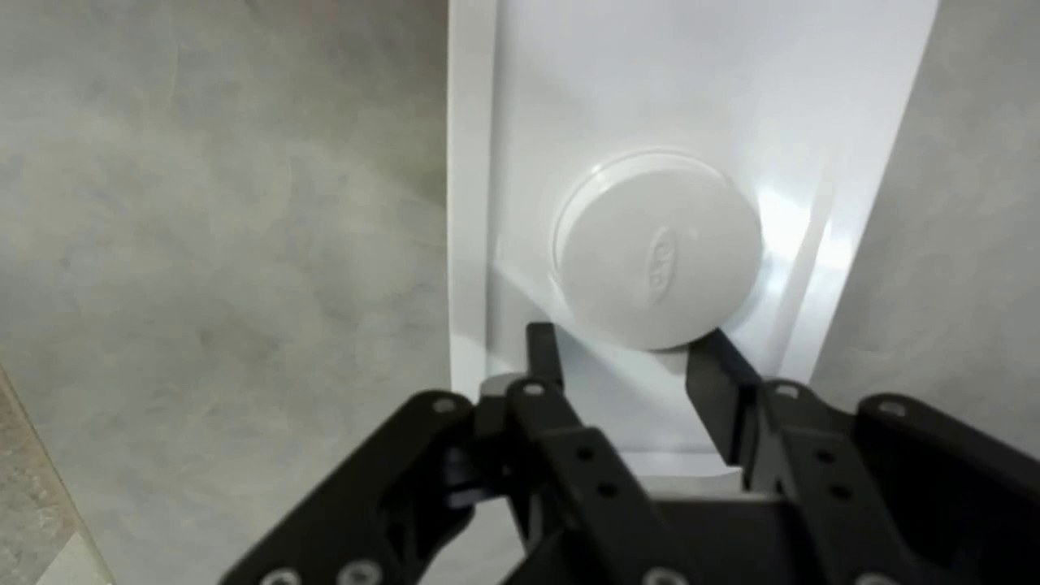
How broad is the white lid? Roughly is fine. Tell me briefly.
5 centimeters, roughly.
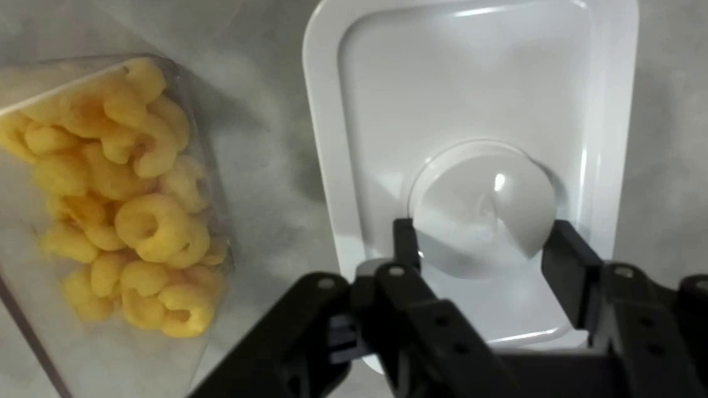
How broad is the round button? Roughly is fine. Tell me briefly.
5 centimeters, roughly.
